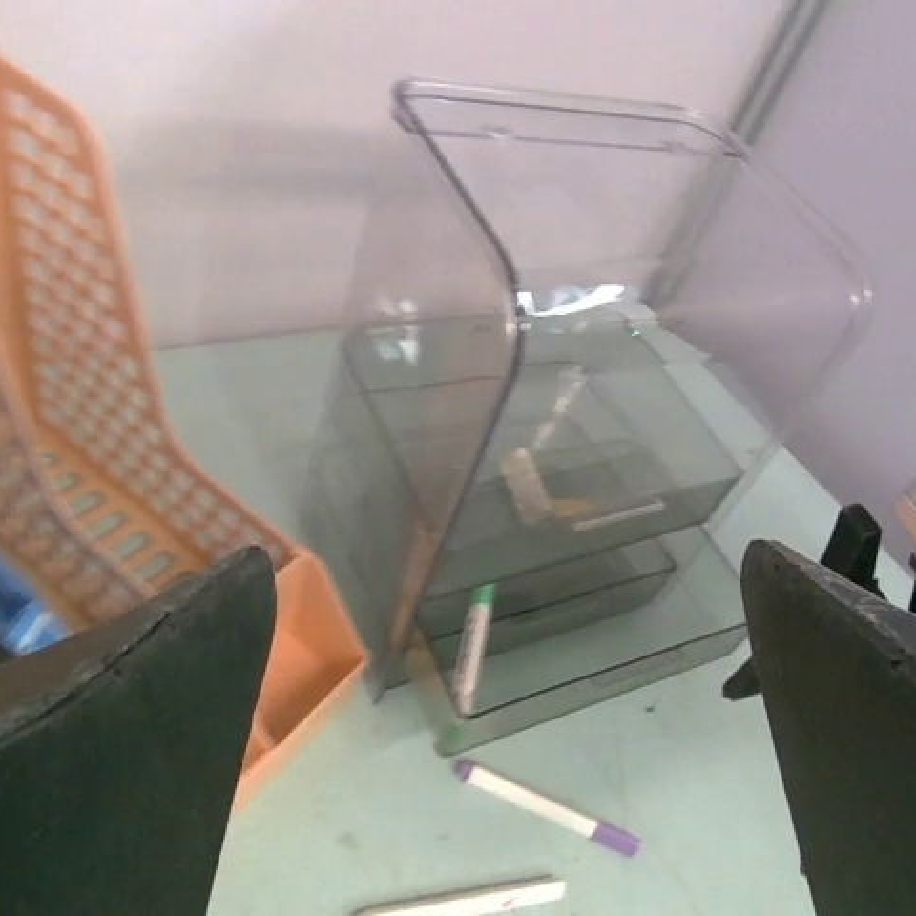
the purple-capped white marker seen at x=607, y=834 lateral side relative to the gripper: right
lens-to-purple-capped white marker seen at x=607, y=834 distance: 20in
